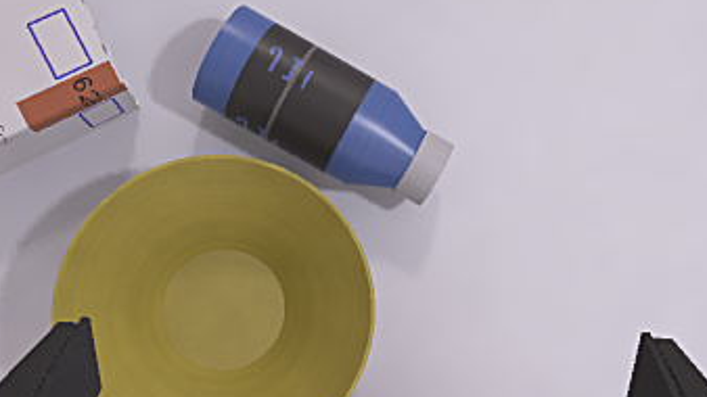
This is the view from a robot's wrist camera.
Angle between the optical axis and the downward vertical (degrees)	10
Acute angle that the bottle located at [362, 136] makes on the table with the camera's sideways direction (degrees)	29
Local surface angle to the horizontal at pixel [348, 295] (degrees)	52
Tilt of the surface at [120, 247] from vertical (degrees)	39
